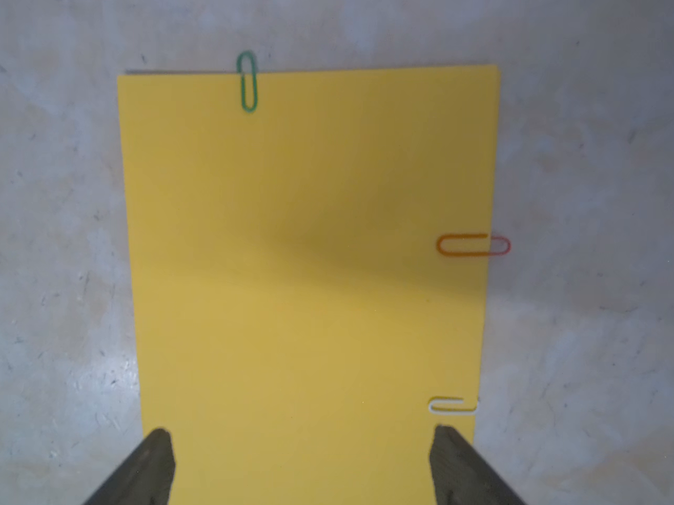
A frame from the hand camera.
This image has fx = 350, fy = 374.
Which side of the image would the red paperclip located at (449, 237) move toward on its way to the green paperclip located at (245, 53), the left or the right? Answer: left
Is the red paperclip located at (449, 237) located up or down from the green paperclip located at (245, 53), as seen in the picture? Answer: down
